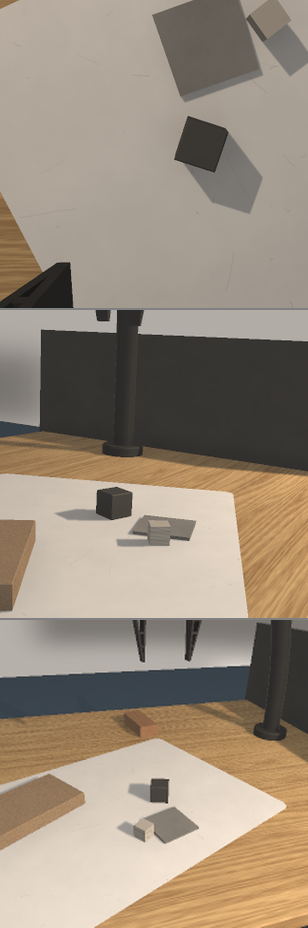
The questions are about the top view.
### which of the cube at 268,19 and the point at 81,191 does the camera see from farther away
It would be the point at 81,191.

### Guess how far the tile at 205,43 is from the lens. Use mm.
The depth is 351 millimeters.

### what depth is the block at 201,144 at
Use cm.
Looks like 33.5 centimeters.

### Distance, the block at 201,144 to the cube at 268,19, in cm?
About 11.2 centimeters.

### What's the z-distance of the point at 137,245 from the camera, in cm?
About 39.1 centimeters from the camera.

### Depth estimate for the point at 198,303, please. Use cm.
It's roughly 39.6 centimeters from the lens.

